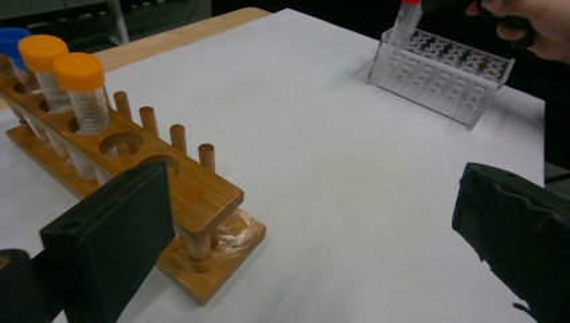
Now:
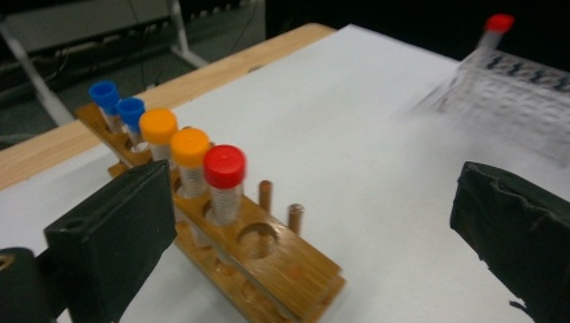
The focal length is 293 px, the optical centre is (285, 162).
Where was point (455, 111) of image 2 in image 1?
[380, 82]
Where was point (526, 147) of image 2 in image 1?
[440, 113]
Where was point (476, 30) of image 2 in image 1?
hidden
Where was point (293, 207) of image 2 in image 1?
[204, 147]
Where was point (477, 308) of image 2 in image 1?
[390, 246]
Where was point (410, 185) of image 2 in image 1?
[336, 145]
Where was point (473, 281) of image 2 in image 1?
[388, 224]
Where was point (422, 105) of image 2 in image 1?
[352, 78]
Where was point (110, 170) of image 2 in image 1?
[10, 133]
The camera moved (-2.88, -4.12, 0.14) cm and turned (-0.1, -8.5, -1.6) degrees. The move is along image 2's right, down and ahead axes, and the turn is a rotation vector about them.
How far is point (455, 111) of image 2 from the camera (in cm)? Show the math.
In image 1: (380, 82)
Lens distortion: small
Corrected for the turn = (380, 82) rotated by (0.1, 8.5, 1.6) degrees = (433, 80)
Disparity in y = 80 - 111 = -31 px
Pixels from centre = 80 - 162 = -82 px
Depth = (focal length * move down - pixels from centre * move ahead) / disparity = (293 * (-4.12) - (-82) * 0.14) / (-31) = (-1207.16 - (-11.48)) / (-31) = -1195.68 / (-31) = 38.6 cm
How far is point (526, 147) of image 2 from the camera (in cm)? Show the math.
In image 1: (440, 113)
Lens distortion: small
Corrected for the turn = (440, 113) rotated by (0.1, 8.5, 1.6) degrees = (502, 113)
Disparity in y = 113 - 147 = -34 px
Pixels from centre = 113 - 162 = -49 px
Depth = (focal length * move down - pixels from centre * move ahead) / disparity = (293 * (-4.12) - (-49) * 0.14) / (-34) = (-1207.16 - (-6.86)) / (-34) = -1200.3 / (-34) = 35.3 cm
